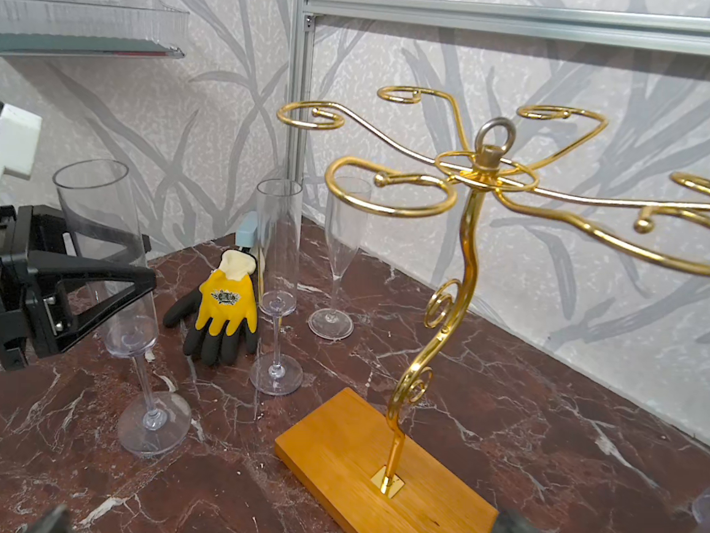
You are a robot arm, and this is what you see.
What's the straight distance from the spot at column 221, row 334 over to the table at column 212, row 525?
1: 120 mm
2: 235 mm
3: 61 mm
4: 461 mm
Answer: 2: 235 mm
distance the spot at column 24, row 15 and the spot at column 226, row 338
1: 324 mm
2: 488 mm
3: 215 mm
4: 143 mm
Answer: 2: 488 mm
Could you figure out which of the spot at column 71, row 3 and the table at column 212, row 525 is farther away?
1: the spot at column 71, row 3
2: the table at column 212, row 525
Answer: 1: the spot at column 71, row 3
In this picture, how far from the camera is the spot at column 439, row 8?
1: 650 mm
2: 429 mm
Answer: 1: 650 mm
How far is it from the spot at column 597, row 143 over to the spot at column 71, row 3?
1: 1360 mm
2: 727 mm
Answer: 2: 727 mm
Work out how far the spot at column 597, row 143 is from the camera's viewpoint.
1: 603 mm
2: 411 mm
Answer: 1: 603 mm
